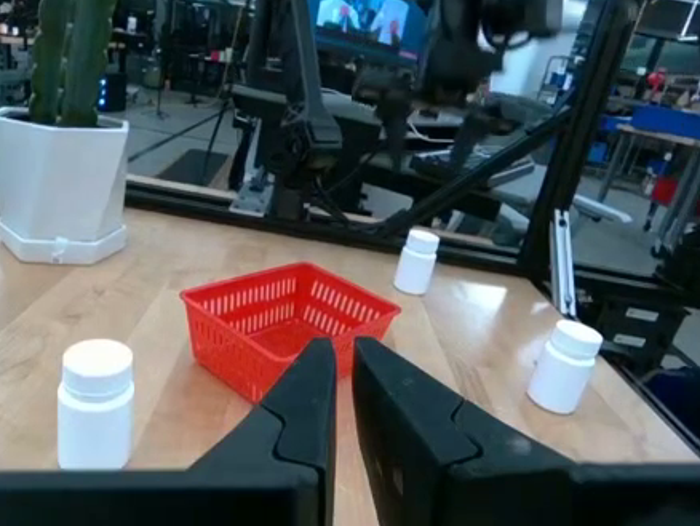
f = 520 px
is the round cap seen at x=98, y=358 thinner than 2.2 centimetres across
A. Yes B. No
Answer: B
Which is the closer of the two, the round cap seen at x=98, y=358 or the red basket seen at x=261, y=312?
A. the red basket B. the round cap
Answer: B
